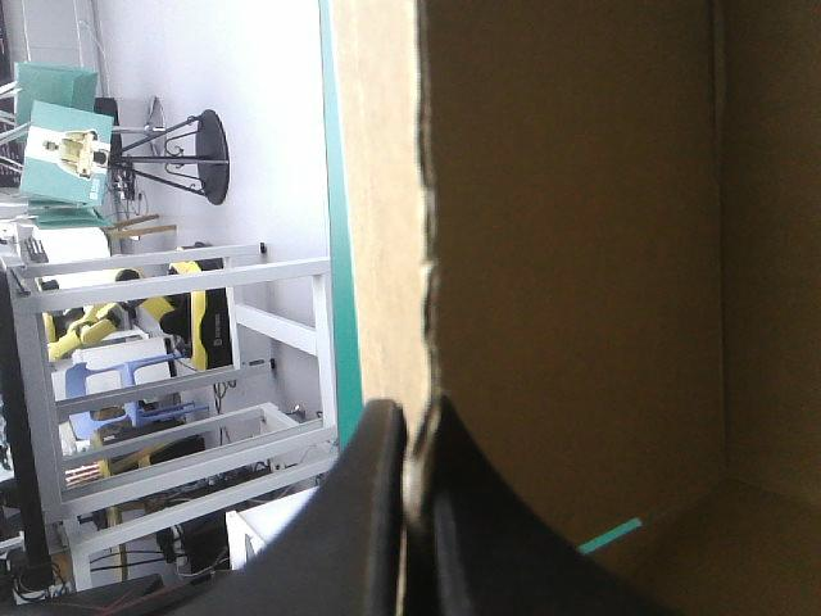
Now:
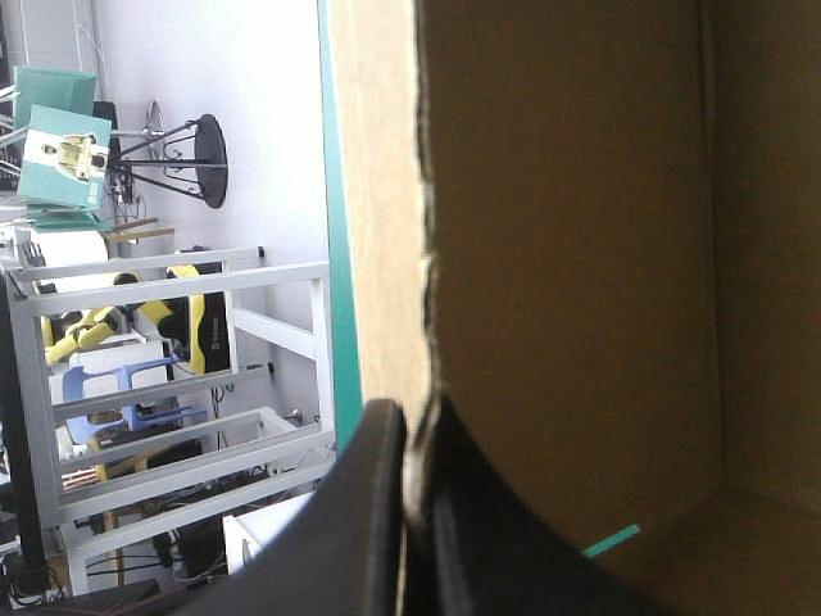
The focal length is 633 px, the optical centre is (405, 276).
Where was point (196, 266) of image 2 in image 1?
[198, 262]
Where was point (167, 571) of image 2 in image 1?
[170, 566]
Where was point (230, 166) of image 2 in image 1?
[231, 162]
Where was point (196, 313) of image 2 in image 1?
[198, 309]
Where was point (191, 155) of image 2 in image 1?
[193, 152]
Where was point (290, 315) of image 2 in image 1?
[292, 311]
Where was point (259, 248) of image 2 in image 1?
[261, 244]
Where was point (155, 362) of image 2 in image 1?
[158, 358]
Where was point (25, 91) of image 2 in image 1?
[26, 88]
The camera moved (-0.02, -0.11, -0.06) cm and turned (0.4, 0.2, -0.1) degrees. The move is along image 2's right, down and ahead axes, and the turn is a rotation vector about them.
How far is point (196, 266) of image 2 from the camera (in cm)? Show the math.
Match in image 1: (198, 262)
Lens distortion: small
Corrected for the turn = (198, 262) rotated by (-0.4, -0.2, 0.1) degrees = (196, 266)
Disparity in x = 196 − 196 = 0 px, too small to triangulate
Depth by eye ≈ 323.4 cm
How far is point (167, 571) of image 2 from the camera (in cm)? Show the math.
Match in image 1: (170, 566)
Lens distortion: small
Corrected for the turn = (170, 566) rotated by (-0.4, -0.2, 0.1) degrees = (166, 571)
Disparity in x = 166 − 167 = -1 px, too small to triangulate
Depth by eye ≈ 217.1 cm
